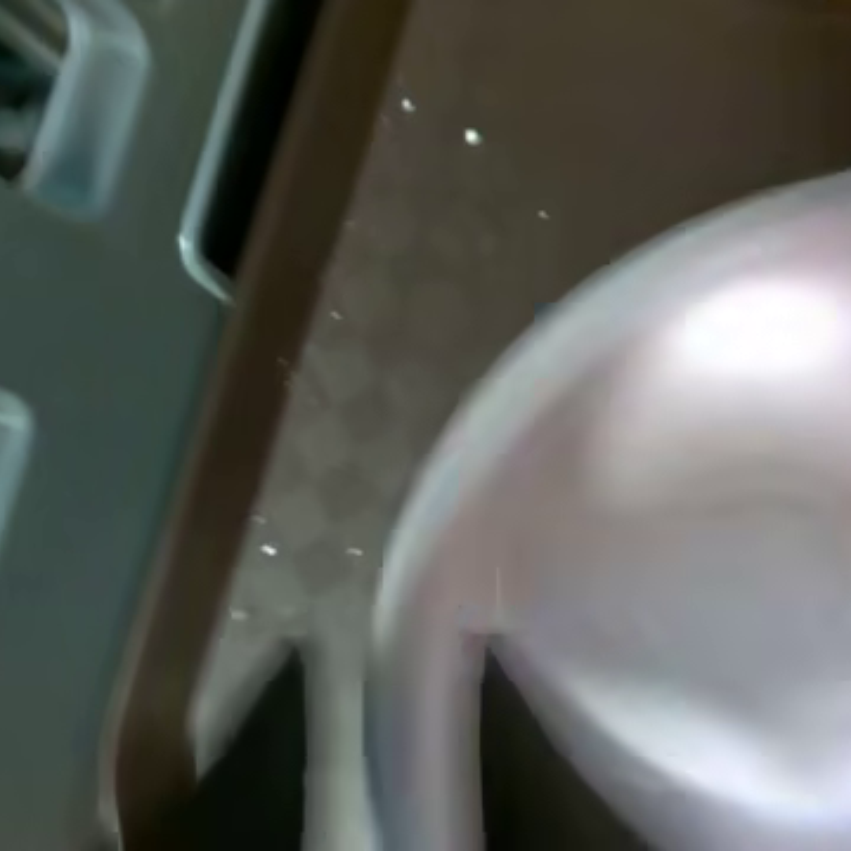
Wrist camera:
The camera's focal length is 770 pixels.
Relative to the gripper's fingertips, the small white bowl at (762, 473) is positioned six centimetres to the right, two centimetres up and three centimetres forward.
